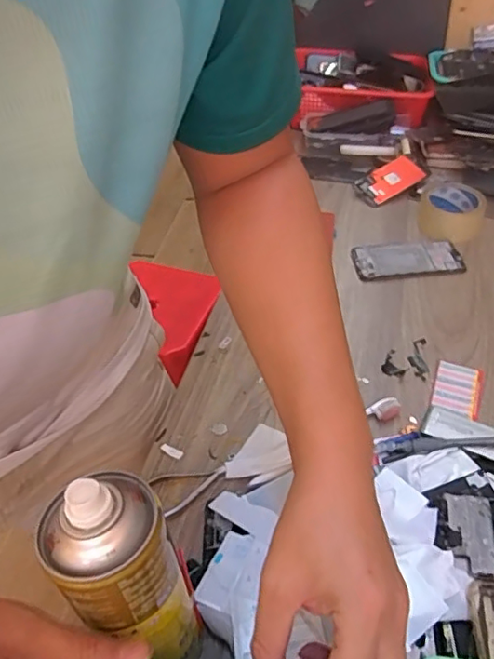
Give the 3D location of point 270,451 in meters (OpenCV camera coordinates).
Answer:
(0.027, 0.123, 0.570)

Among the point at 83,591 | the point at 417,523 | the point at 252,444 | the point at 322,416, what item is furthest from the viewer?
the point at 252,444

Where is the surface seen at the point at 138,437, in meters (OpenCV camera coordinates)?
(-0.106, 0.110, 0.596)

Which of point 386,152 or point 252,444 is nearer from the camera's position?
point 252,444

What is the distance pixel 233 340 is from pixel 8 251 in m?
0.428

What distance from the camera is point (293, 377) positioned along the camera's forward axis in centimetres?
37.7

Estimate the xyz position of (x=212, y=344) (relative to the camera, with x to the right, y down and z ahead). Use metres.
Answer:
(-0.037, 0.018, 0.692)

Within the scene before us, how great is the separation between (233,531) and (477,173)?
76.2 centimetres

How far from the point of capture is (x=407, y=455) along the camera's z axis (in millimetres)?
547

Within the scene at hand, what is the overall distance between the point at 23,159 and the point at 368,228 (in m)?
0.677

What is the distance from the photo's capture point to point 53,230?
284 millimetres

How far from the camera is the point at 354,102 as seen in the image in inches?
41.21

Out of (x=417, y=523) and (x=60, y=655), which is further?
(x=417, y=523)

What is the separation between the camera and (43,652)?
0.311 m

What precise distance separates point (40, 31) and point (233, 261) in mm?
211

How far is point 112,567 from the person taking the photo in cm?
31.0

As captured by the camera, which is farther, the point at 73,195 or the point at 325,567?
the point at 325,567

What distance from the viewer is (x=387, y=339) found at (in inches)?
26.86

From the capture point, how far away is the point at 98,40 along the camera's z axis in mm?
237

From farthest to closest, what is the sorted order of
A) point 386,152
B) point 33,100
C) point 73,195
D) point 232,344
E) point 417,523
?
1. point 386,152
2. point 232,344
3. point 417,523
4. point 73,195
5. point 33,100

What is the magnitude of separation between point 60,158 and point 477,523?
0.432 metres

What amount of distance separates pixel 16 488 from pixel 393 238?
59.7 centimetres

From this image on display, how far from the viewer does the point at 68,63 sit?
0.237m
